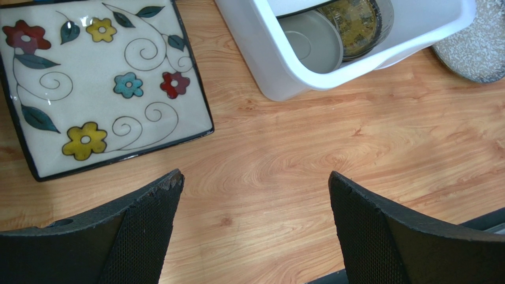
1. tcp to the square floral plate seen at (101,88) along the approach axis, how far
178 mm along the approach axis.
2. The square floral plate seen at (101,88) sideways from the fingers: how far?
197 mm to the left, approximately.
